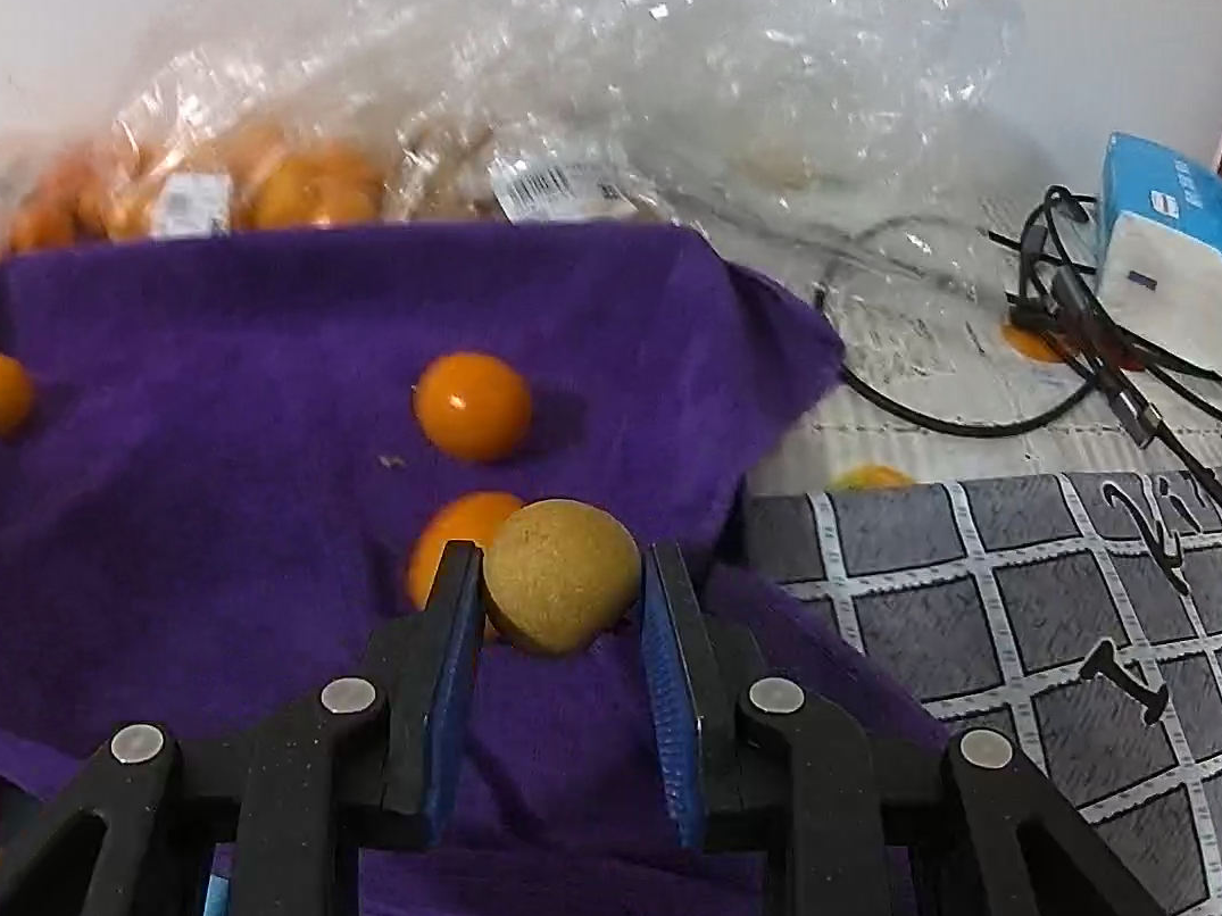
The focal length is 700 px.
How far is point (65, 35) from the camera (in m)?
0.335
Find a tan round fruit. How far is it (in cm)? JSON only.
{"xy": [563, 567], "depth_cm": 10.4}
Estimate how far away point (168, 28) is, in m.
0.287
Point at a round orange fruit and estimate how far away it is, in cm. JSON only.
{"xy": [468, 398], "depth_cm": 19.1}
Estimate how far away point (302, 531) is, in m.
0.186
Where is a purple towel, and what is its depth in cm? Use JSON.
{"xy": [191, 542], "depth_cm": 18.2}
